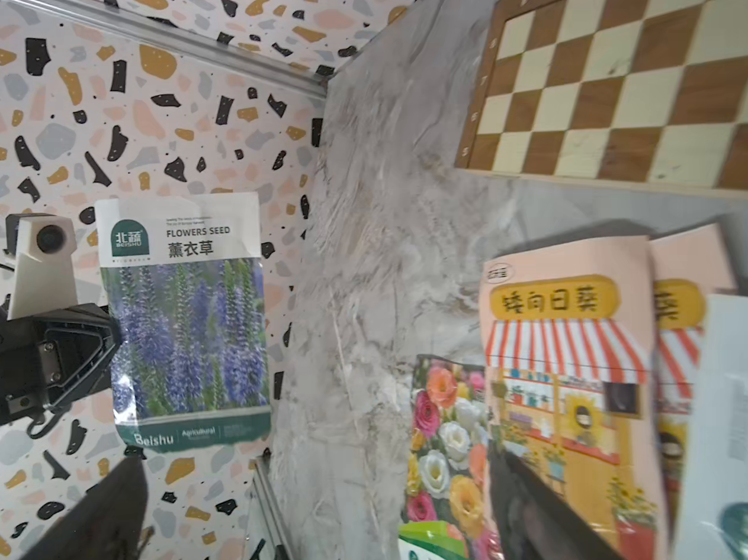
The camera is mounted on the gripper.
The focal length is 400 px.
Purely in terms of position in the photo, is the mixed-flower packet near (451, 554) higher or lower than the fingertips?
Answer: lower
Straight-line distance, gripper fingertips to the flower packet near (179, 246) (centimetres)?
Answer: 19.8 cm
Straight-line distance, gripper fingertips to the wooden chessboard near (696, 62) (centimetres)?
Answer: 22.4 cm
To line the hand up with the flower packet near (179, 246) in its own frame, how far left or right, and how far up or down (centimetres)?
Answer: 9.4 cm to the left and 2.9 cm down
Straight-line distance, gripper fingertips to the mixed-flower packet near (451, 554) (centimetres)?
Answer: 28.2 cm
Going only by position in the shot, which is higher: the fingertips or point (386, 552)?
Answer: the fingertips
